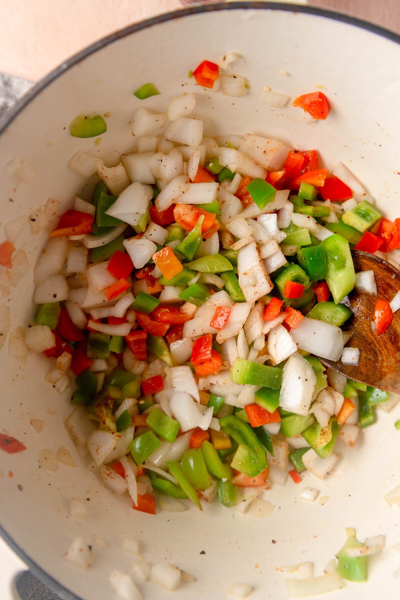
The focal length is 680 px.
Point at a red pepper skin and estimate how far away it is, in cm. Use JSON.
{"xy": [382, 316], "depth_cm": 31.9}
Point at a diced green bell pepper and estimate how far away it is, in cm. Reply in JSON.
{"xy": [339, 266], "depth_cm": 31.5}
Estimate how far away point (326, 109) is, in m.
0.293
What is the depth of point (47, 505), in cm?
28.7
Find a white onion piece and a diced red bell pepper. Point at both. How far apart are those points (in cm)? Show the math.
White onion piece: pixel (297, 385), depth ≈ 31.3 cm
Diced red bell pepper: pixel (73, 224), depth ≈ 29.7 cm
Offset across the image ≈ 12.3 cm
Depth offset = 31.3 - 29.7 = 1.6 cm
Total distance = √(offset across the image² + depth offset²) = √(12.3² + 1.6²) = 12.4 cm
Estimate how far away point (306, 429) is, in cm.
33.0
